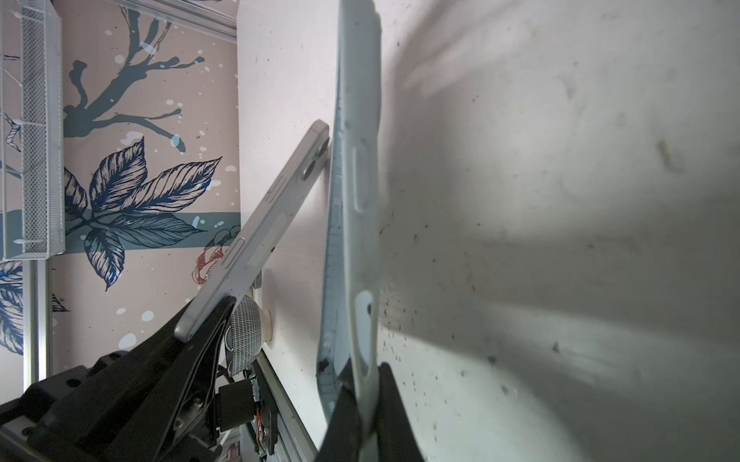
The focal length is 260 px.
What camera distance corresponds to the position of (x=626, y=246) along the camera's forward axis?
6.9 cm

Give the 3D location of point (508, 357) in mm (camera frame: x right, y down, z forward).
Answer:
(52, 46, 97)

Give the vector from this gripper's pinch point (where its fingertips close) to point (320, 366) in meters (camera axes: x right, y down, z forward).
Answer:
(-0.024, 0.018, 0.042)

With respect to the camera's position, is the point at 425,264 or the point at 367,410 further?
the point at 425,264

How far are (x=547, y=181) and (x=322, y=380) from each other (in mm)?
129

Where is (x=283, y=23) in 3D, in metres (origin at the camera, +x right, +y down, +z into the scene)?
(-0.106, -0.236, 0.323)

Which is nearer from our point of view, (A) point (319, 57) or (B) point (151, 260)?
(A) point (319, 57)

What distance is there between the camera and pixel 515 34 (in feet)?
0.295

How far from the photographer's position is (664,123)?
0.205 feet

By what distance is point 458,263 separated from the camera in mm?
113

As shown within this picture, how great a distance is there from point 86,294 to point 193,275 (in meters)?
0.197

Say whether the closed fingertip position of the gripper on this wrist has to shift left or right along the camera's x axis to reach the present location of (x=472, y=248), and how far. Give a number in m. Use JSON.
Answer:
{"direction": "right", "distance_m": 0.044}

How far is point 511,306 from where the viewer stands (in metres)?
0.095

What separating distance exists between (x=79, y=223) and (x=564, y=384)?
843mm

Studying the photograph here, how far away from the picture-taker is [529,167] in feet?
0.286

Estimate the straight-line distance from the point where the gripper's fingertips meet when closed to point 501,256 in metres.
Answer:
0.065

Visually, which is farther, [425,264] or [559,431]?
[425,264]

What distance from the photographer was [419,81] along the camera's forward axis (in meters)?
0.128

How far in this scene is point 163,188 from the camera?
2.095 ft

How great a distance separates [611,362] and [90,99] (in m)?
0.889

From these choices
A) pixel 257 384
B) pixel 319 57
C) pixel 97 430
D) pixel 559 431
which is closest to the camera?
pixel 559 431

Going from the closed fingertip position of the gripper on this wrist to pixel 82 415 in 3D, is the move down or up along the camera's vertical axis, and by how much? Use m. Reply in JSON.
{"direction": "down", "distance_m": 0.031}

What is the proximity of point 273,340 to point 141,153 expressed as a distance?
55.8 centimetres

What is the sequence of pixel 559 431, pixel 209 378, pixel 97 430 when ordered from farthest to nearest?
pixel 209 378 > pixel 97 430 > pixel 559 431

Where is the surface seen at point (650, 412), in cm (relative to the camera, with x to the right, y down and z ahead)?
(7.2, 4.5, 6.6)

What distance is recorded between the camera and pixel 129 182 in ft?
1.987

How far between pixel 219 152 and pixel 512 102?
77.5 cm
